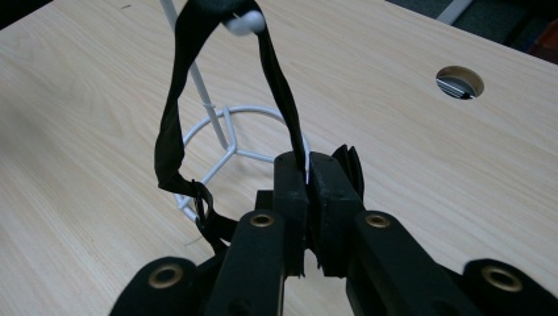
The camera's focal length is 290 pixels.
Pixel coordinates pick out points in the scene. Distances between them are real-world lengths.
What's the length of the vector from the point at <154, 246> to the point at <234, 133>? Roughly is fine. 13 centimeters
Determine whether the point at <317, 50> or the point at <307, 121> is closer to the camera. the point at <307, 121>
20 centimeters — is the point at <458, 103> closer than that to the camera? no
Compute the depth of the point at <115, 107> in camera coordinates. Roughly is fine. 32 centimeters
